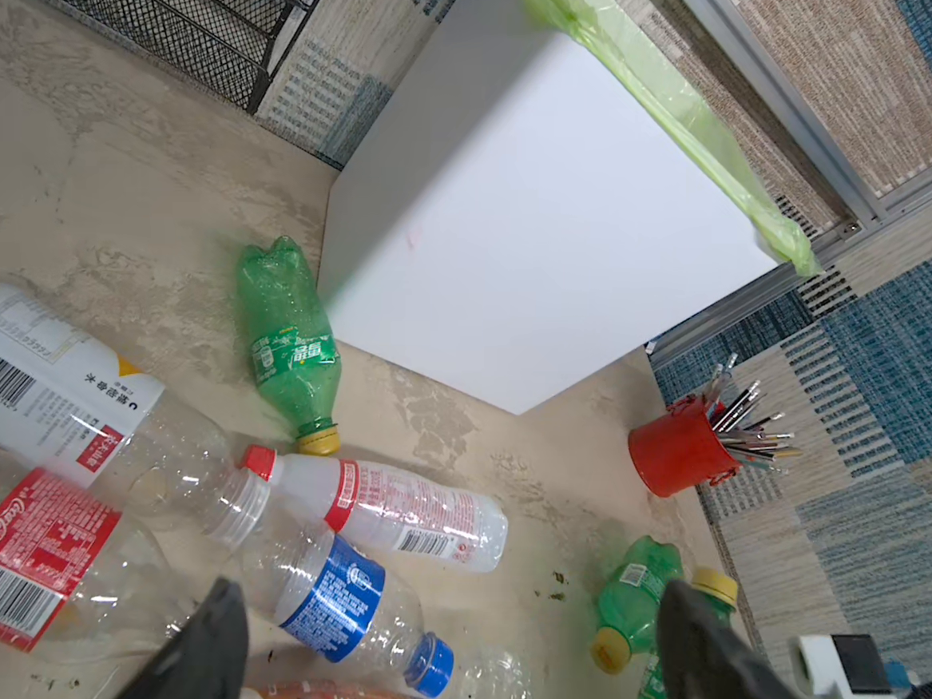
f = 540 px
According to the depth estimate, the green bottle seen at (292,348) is 391 millimeters from the camera.
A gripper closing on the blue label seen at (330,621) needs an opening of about 39 millimeters.
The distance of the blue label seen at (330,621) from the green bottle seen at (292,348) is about 168 millimeters.
